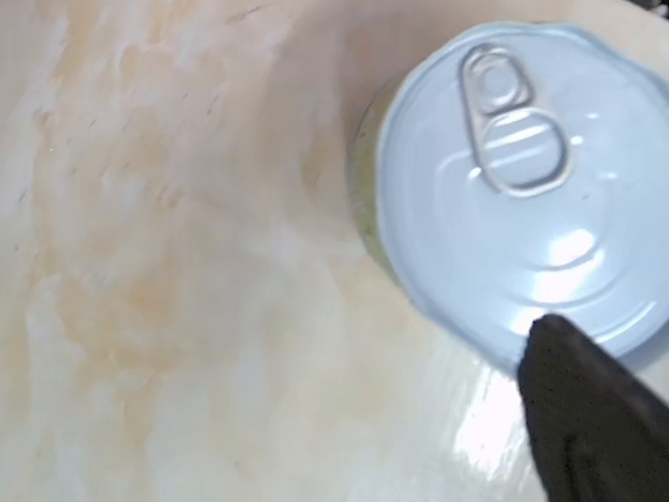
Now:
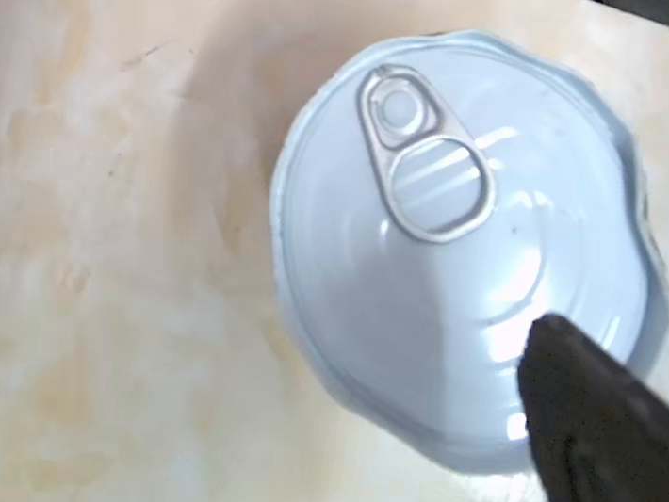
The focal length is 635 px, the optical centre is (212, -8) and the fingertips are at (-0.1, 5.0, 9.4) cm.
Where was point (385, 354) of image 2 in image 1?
[462, 280]
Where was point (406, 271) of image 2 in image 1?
[487, 216]
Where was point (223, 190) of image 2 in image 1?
[308, 140]
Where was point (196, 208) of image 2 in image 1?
[282, 152]
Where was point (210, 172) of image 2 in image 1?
[298, 122]
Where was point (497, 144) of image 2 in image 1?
[579, 123]
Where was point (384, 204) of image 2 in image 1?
[475, 159]
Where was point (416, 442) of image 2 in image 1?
[483, 353]
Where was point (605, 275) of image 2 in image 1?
[658, 247]
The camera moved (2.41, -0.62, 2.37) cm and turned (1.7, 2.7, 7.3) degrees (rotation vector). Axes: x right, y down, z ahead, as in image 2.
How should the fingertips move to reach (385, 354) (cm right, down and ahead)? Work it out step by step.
Same point in image 1: (462, 280)
Lens distortion: small
Corrected for the turn = (462, 280) rotated by (-1.7, -2.7, -7.3) degrees = (466, 265)
Shift in y = 265 - 354 = -89 px
Pixels from centre = 265 - (-8) = 273 px
Depth = (focal length × move down - pixels from centre × move ahead) / shift = (635 × (-0.62) - 273 × 2.37) / (-89) = (-393.7 - 647.01) / (-89) = -1040.71 / (-89) = 11.7 cm
Right of the camera ≈ 3.2 cm
Down from the camera ≈ 6.3 cm
Offset = (right, down, depth) - fingertips = (3.2, 6.3, 11.7) - (-0.1, 5.0, 9.4) = (3.3, 1.3, 2.3) cm
Between the fingers? no
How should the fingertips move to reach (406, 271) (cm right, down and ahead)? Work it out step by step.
Same point in image 1: (487, 216)
Lens distortion: small
Corrected for the turn = (487, 216) rotated by (-1.7, -2.7, -7.3) degrees = (482, 198)
Shift in x = 482 - 406 = 76 px
Pixels from centre = 482 - 212 = 270 px
Depth = (focal length × move right - pixels from centre × move ahead) / shift = (635 × 2.41 - 270 × 2.37) / 76 = (1530.35 - 639.9) / 76 = 890.45 / 76 = 11.7 cm
Right of the camera ≈ 3.6 cm
Down from the camera ≈ 4.8 cm
Offset = (right, down, depth) - fingertips = (3.6, 4.8, 11.7) - (-0.1, 5.0, 9.4) = (3.7, -0.2, 2.3) cm
Between the fingers? no
